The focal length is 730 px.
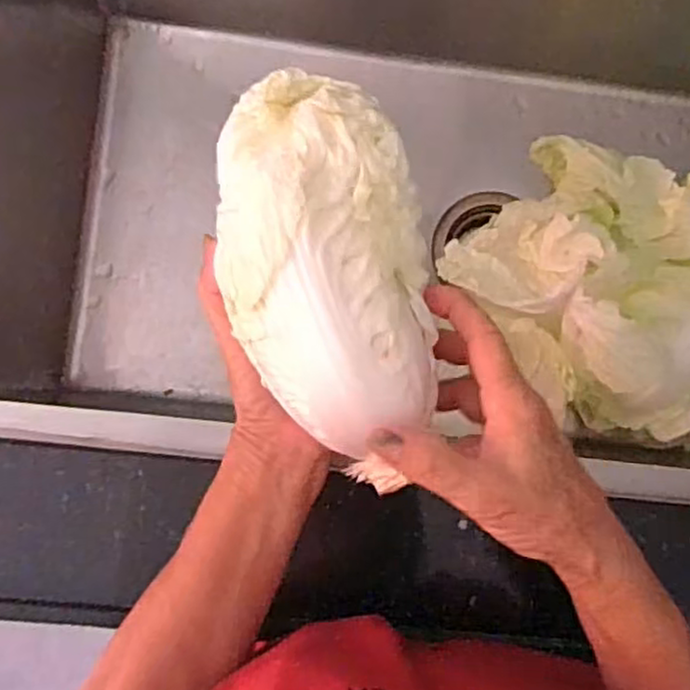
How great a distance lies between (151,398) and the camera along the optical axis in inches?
24.65

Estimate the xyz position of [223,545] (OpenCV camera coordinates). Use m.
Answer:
(-0.061, 0.103, 0.374)

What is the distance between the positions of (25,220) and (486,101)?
1.353ft

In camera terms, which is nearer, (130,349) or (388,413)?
(388,413)

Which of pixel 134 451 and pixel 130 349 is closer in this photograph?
pixel 134 451

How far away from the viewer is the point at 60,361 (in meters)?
0.626

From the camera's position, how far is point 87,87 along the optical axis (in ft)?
2.093

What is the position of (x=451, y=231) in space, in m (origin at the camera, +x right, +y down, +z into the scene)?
(0.100, -0.104, 0.669)

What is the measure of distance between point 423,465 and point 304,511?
105mm

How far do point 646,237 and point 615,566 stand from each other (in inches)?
14.99

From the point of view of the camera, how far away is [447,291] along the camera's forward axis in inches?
13.79

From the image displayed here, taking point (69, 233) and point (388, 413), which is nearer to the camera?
point (388, 413)

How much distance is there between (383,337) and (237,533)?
0.135 m

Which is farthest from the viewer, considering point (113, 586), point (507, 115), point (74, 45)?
point (507, 115)

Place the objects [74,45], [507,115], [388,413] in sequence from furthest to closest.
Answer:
[507,115]
[74,45]
[388,413]

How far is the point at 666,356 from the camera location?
54.8 centimetres

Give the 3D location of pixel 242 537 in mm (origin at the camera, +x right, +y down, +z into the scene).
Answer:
(-52, 100, 376)

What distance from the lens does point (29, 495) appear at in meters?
0.448

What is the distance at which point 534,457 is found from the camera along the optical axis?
0.310 meters

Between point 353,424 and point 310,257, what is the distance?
76 millimetres

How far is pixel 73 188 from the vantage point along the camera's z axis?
63.0cm

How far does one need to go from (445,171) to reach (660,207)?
20.8 centimetres

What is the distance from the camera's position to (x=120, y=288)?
0.659m
